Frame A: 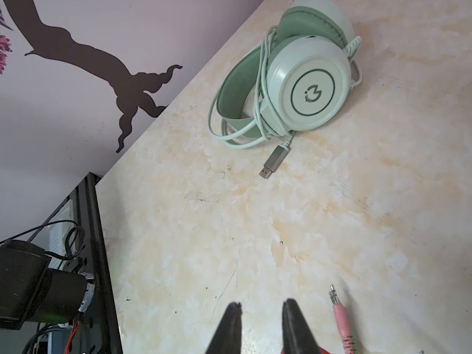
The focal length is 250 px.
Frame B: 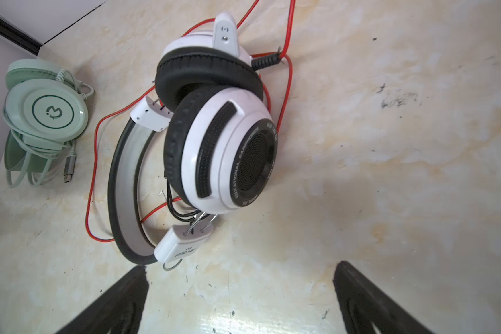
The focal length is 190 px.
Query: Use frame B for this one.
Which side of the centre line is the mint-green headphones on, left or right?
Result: left
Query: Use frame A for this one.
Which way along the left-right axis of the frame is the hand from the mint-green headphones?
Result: left
